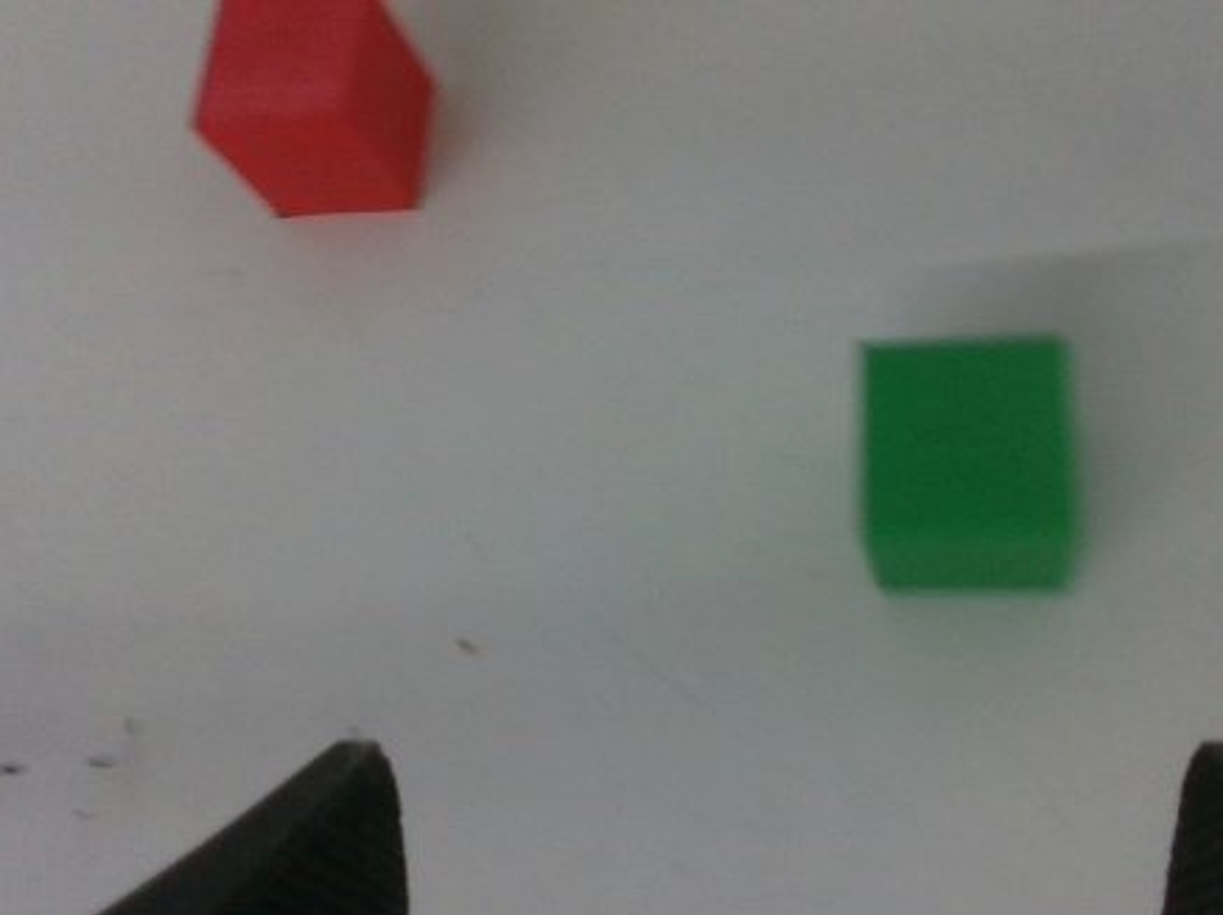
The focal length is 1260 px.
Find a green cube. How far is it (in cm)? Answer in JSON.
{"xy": [966, 460], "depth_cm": 29.6}
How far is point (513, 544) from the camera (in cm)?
36.7
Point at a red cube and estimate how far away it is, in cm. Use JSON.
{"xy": [317, 104], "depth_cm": 36.6}
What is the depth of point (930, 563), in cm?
31.3
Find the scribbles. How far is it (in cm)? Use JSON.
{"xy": [48, 742], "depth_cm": 37.5}
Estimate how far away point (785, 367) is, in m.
0.368
